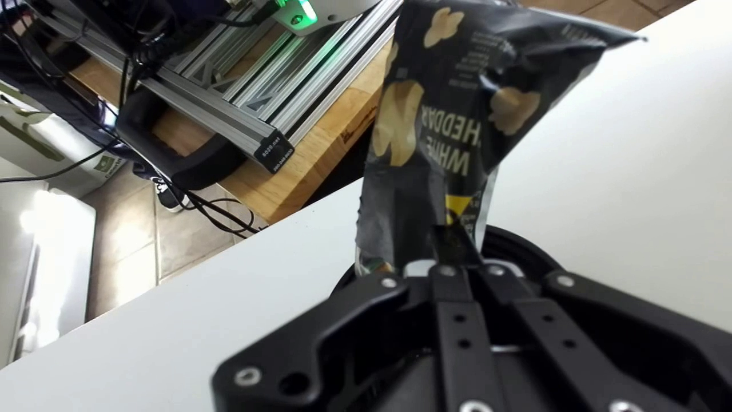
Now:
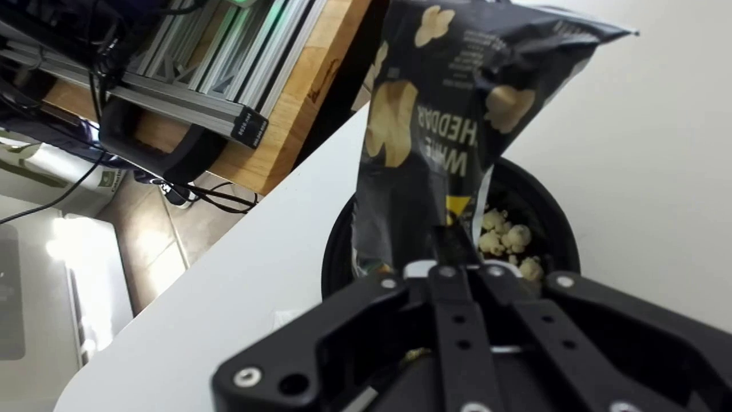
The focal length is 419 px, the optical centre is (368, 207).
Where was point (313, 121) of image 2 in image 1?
[339, 160]
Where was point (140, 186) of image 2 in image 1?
[135, 179]
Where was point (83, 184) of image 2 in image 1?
[83, 165]
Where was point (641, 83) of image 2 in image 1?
[690, 207]
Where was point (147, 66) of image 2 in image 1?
[186, 67]
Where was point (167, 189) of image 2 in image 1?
[162, 189]
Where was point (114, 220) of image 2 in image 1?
[98, 206]
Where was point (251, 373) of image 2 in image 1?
on the gripper
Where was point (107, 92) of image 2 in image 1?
[138, 82]
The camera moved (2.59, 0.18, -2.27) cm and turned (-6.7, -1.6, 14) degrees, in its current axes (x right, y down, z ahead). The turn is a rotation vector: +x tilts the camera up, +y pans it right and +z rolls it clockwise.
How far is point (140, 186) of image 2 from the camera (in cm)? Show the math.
In image 1: (135, 179)
Lens distortion: small
Corrected for the turn = (135, 179) rotated by (6.7, 1.6, -14) degrees = (143, 186)
Shift in x = 143 - 140 = 3 px, too small to triangulate
Estimated depth ≈ 174.3 cm
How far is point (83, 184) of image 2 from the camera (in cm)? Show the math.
In image 1: (83, 165)
Lens distortion: small
Corrected for the turn = (83, 165) rotated by (6.7, 1.6, -14) degrees = (90, 185)
Shift in x = 90 - 83 = 7 px, too small to triangulate
Estimated depth ≈ 167.8 cm
